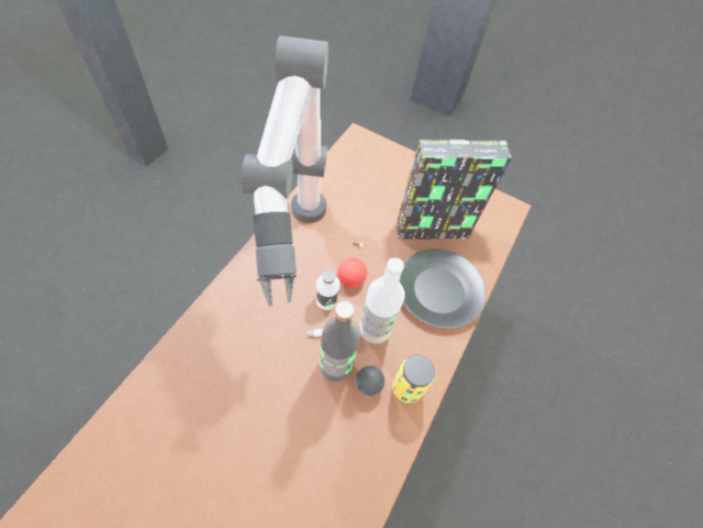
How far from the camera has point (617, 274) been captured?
2.21m

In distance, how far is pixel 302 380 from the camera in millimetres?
1000

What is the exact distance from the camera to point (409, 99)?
2.79 metres

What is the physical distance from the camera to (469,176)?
1025 mm

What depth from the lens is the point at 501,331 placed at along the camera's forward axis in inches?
78.40

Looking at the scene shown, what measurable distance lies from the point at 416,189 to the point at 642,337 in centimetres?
162.7

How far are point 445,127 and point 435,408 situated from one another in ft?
6.84

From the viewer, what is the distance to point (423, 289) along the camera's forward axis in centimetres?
114.5

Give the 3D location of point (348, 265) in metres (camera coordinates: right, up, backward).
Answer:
(-0.007, -0.004, -1.088)

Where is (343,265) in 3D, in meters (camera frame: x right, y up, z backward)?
(-0.020, -0.004, -1.094)

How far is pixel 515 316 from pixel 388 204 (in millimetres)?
1076

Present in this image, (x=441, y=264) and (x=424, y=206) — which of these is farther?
(x=441, y=264)

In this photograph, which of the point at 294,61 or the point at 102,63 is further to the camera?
the point at 102,63

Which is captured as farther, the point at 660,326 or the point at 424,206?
the point at 660,326

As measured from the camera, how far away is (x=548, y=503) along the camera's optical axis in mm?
1638

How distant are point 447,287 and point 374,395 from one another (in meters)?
0.36

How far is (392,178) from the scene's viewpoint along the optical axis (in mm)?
1345
